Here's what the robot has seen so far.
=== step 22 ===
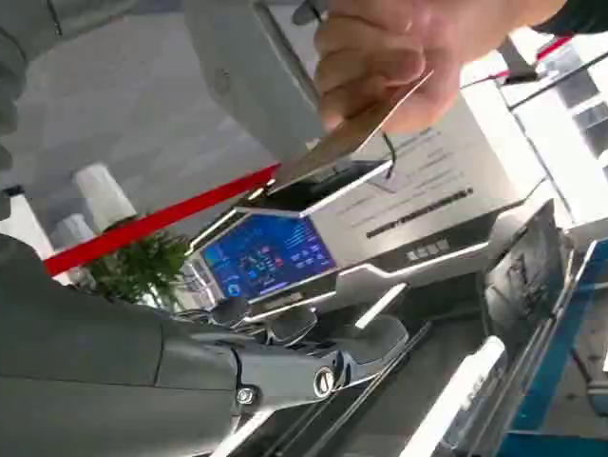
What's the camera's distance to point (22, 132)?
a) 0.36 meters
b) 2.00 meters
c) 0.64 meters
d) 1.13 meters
b) 2.00 meters
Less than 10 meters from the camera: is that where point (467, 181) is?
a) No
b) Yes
b) Yes
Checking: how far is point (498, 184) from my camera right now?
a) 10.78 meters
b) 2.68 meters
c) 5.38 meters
c) 5.38 meters
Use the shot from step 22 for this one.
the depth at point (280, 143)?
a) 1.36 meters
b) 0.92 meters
a) 1.36 meters
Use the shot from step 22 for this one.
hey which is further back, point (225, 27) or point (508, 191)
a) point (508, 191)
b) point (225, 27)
a) point (508, 191)
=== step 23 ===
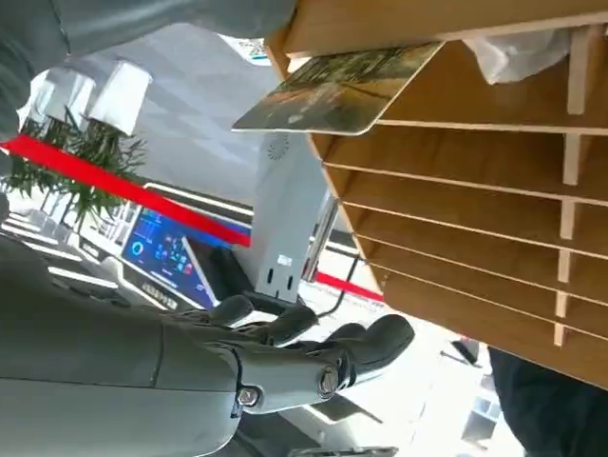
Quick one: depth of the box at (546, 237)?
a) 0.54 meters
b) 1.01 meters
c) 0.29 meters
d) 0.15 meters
d) 0.15 meters
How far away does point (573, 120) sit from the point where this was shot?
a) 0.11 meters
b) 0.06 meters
a) 0.11 meters
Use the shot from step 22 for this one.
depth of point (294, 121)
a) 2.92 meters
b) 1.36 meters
b) 1.36 meters
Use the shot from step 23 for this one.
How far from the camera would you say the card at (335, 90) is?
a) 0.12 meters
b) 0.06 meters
a) 0.12 meters
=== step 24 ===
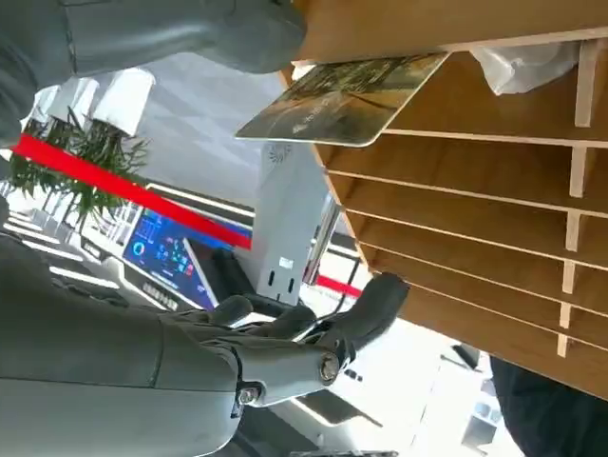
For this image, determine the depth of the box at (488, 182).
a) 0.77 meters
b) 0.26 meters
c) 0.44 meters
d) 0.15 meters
d) 0.15 meters
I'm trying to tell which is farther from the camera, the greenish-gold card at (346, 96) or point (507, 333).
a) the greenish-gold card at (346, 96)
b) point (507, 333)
b) point (507, 333)
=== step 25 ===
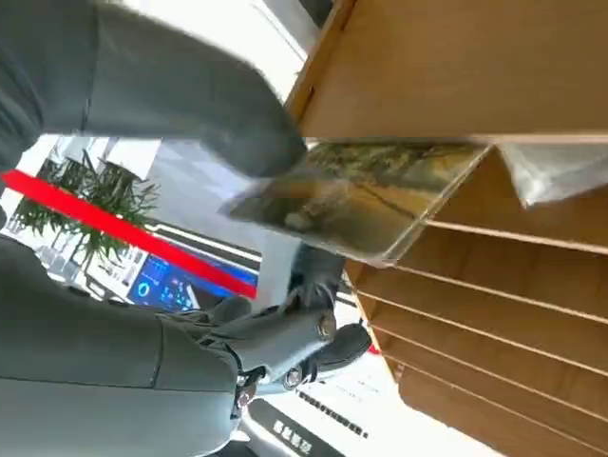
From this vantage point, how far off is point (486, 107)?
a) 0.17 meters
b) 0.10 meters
b) 0.10 meters
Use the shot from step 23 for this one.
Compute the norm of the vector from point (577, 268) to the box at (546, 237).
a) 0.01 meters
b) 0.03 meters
b) 0.03 meters
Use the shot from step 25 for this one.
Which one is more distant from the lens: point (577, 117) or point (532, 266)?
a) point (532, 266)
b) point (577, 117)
a) point (532, 266)
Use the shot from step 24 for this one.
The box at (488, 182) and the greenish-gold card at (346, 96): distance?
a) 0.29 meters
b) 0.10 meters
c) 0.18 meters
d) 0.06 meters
d) 0.06 meters
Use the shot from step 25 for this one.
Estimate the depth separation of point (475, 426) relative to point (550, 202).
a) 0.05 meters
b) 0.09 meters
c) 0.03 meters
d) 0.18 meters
b) 0.09 meters
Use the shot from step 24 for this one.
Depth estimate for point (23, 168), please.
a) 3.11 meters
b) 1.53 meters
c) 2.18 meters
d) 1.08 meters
a) 3.11 meters
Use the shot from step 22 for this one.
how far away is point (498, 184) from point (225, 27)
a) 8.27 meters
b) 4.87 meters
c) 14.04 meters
b) 4.87 meters
